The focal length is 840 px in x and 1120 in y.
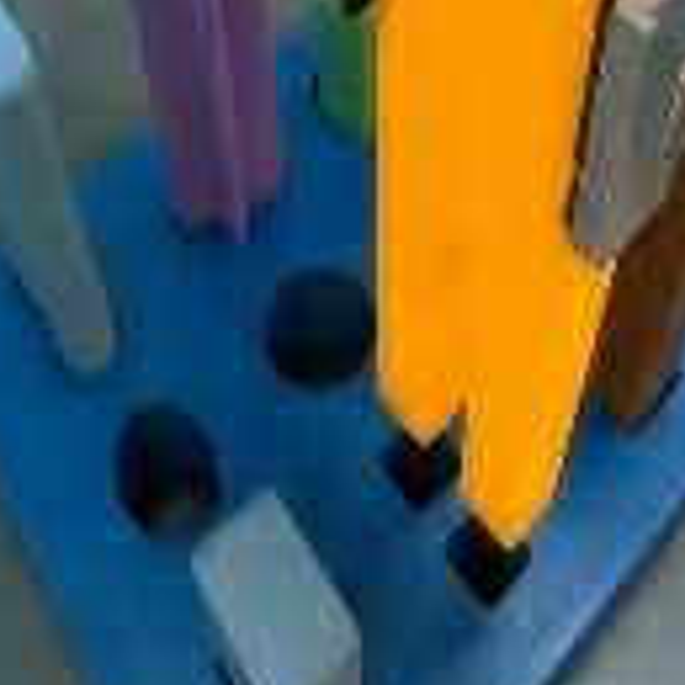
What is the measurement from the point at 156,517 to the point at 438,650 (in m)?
0.13

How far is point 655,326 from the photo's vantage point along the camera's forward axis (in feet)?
0.83

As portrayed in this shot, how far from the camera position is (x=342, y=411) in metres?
0.30

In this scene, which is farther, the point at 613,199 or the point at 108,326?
the point at 108,326

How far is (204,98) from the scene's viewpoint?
292 millimetres

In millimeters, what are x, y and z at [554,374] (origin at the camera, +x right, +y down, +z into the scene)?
(44, 5, 170)

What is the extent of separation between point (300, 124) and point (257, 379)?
0.10 meters

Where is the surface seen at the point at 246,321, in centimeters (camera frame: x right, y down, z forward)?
(-3.5, -0.6, 31.7)

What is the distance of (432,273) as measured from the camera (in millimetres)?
192

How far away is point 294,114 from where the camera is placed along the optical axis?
1.199ft

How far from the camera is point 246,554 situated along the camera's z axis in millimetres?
222

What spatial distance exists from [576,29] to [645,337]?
0.509ft

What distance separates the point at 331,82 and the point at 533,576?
17.3 cm

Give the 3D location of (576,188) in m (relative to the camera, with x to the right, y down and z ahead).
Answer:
(0.039, -0.019, 0.135)

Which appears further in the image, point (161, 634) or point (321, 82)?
point (321, 82)

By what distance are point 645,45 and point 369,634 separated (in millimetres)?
193

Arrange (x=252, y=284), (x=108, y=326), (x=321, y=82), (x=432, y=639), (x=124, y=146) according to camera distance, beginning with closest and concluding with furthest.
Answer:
(x=432, y=639) < (x=108, y=326) < (x=252, y=284) < (x=321, y=82) < (x=124, y=146)

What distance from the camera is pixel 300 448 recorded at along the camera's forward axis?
0.961 feet

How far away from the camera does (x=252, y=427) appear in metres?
0.30

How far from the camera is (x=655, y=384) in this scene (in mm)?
278

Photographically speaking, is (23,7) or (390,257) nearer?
(390,257)

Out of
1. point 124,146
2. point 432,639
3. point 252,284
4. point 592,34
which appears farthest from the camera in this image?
point 124,146

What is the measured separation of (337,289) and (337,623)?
0.14 m
